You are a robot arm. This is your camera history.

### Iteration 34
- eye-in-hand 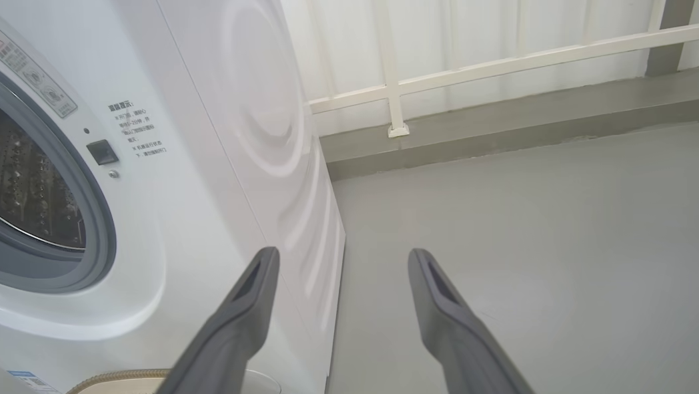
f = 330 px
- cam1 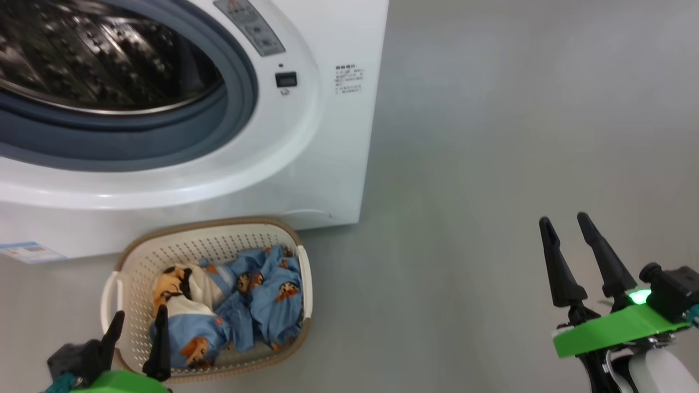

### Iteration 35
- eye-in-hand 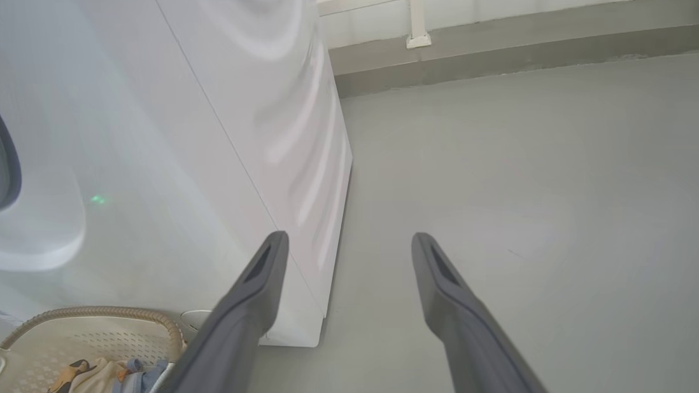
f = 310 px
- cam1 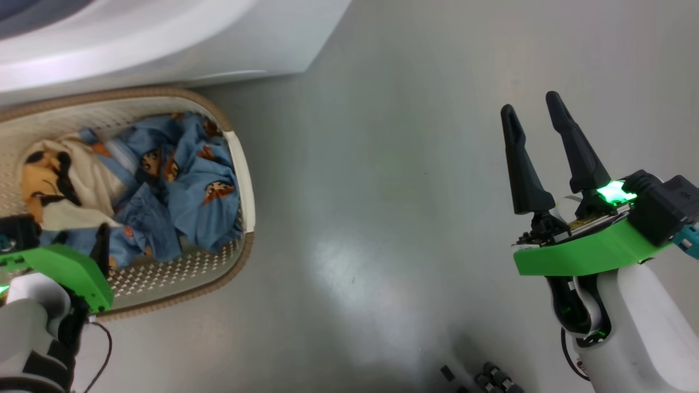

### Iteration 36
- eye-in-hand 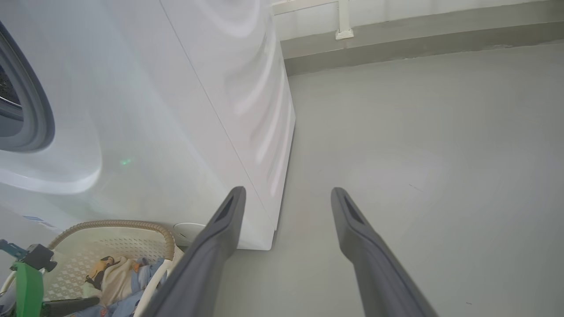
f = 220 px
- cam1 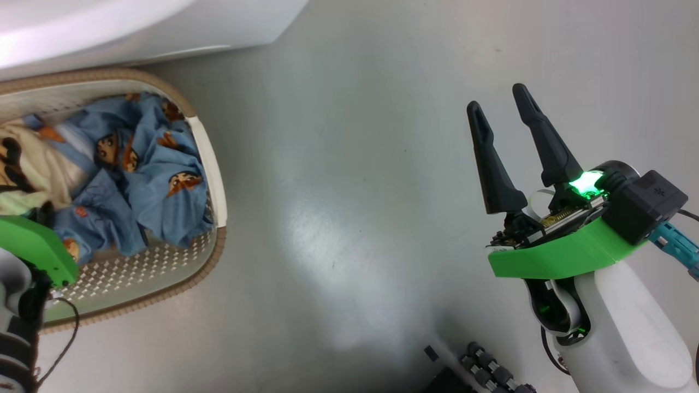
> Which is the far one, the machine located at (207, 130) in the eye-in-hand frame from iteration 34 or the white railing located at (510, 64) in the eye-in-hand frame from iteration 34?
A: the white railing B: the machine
A
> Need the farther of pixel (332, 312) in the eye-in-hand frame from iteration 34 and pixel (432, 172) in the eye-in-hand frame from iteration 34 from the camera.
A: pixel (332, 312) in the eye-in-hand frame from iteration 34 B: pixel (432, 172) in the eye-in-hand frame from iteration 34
B
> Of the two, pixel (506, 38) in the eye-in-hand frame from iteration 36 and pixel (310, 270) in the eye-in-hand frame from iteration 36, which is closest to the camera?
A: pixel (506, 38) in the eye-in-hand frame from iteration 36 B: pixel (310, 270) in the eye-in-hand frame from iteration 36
B
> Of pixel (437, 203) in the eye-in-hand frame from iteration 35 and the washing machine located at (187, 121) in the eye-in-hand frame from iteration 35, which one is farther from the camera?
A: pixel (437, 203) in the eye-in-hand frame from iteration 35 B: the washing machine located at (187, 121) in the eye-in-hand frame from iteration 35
A
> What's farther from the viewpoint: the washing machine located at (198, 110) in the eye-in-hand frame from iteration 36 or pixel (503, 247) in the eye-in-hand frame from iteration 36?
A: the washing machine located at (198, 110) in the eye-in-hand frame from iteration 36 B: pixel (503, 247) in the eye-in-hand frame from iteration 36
B
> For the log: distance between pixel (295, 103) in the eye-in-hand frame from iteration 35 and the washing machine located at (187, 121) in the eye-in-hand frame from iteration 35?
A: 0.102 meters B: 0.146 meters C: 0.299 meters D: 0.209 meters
D
